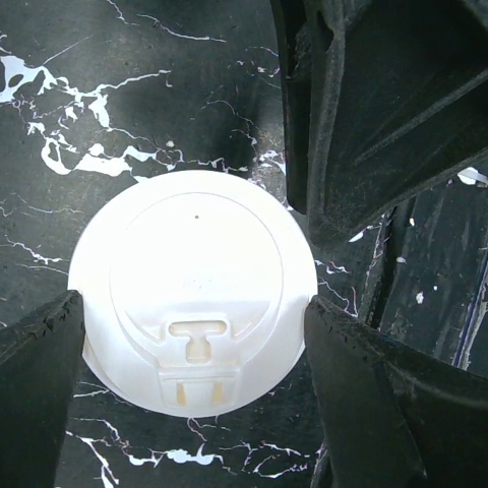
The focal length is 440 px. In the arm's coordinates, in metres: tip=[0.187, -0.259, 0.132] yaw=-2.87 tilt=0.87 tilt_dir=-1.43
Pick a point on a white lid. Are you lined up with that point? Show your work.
White lid: at (192, 275)
Spot straight below the gripper: (194, 300)
Error right in the image ≈ -0.002 m
Error up in the image ≈ 0.009 m
Image right, in the arm's axes = (cos(yaw), sin(yaw)) = (cos(-2.87), sin(-2.87)) = (-0.963, -0.268)
Image up, in the arm's axes = (-sin(yaw), cos(yaw)) = (0.268, -0.963)
Move = error right × image right + error up × image up = -0.002 × (-0.963, -0.268) + 0.009 × (0.268, -0.963) = (0.004, -0.008) m
Target = tip + move = (0.187, -0.259) + (0.004, -0.008) = (0.191, -0.267) m
Distance to move = √(0.004² + (-0.008)²) = 0.009 m
Lined up (within 0.02 m)? 0.009 < 0.02, so yes
